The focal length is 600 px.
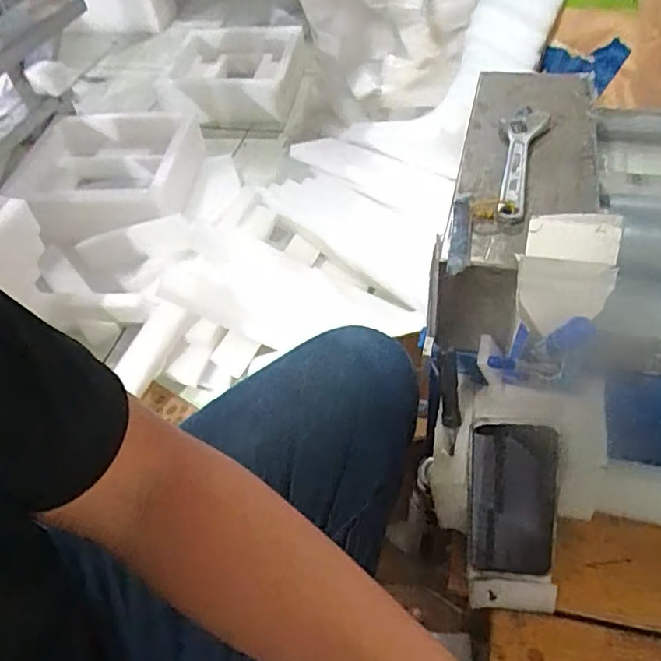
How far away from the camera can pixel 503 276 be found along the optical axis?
0.490 m

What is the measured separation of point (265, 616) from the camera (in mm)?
342

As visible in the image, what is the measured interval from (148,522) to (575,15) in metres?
1.113

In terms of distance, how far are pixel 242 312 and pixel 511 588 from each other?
743mm

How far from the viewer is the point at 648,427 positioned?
59.7 centimetres

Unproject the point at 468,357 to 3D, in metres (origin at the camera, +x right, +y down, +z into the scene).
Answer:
(0.135, 0.027, 0.583)

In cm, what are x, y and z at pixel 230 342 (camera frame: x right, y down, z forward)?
(-19.9, 2.3, 118.9)

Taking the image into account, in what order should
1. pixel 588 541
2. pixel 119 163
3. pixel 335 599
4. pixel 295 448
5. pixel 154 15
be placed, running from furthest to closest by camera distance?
1. pixel 154 15
2. pixel 119 163
3. pixel 588 541
4. pixel 295 448
5. pixel 335 599

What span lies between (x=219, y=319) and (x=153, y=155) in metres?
0.739

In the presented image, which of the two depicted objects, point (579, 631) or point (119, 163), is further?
point (119, 163)

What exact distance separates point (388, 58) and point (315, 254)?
21.14 inches

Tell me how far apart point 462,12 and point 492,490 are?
1.070m

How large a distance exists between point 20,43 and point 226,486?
177.2cm

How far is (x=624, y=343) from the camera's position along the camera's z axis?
1.697 ft

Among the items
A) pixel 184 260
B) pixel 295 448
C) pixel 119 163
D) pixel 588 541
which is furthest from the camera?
pixel 119 163

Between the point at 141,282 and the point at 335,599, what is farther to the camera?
the point at 141,282

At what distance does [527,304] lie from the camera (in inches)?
20.05

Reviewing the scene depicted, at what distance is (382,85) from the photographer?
1560mm

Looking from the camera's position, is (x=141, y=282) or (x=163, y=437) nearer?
(x=163, y=437)

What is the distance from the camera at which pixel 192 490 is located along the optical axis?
348mm

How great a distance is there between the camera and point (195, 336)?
1.195 metres

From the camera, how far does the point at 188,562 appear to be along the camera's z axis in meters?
0.347

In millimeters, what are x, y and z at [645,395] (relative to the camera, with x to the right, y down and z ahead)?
(297, 61, 560)
